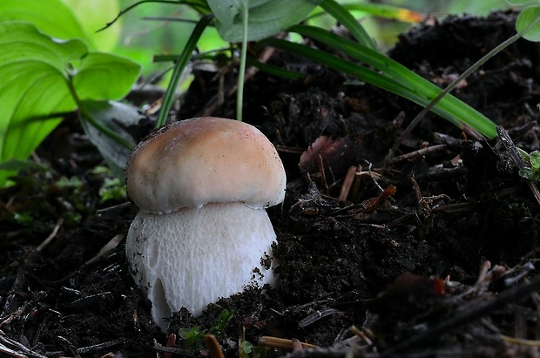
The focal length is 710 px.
The physical length of the green sprout at pixel [199, 334] comes to roughly 1.9 centimetres.
The real-world width of the green leaf at pixel [403, 81] is close to 1.1 centimetres.
The porcini mushroom at pixel [202, 212] measures 5.4 centimetres across.
Measured from the camera, the porcini mushroom at pixel [202, 212] is 26.6 centimetres away.
The true length of the brown mushroom cap, not its pixel size, is 5.6 centimetres.
Between the porcini mushroom at pixel [202, 212] and the white mushroom stem, the physically larger object is the porcini mushroom.
When the dry stick at pixel [50, 235] and the white mushroom stem are compared by distance to the camera, the closer is the white mushroom stem.
